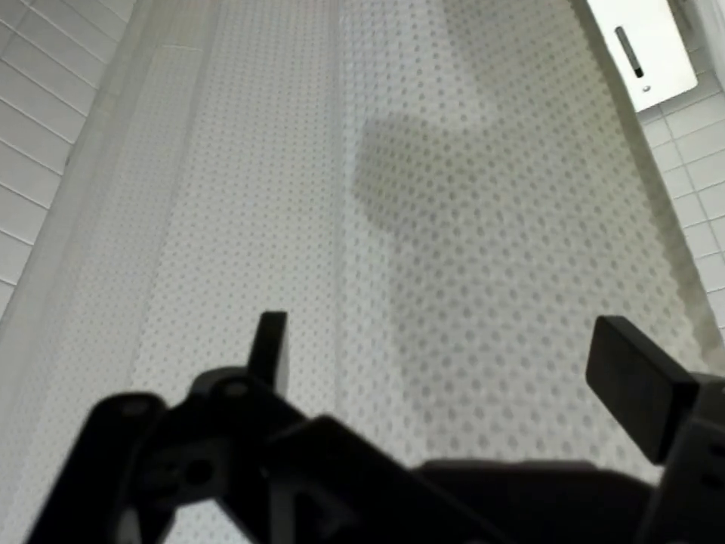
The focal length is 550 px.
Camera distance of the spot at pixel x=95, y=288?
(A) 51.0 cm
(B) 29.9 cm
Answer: A
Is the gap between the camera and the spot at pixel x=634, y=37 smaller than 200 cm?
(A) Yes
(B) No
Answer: A
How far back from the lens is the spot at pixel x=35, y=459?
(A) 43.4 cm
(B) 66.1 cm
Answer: A
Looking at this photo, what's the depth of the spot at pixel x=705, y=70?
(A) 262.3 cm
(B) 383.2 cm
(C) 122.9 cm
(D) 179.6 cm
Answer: C
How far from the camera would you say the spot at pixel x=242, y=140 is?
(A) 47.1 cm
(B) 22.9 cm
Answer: A
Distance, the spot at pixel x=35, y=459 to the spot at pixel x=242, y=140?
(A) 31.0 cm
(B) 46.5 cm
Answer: A
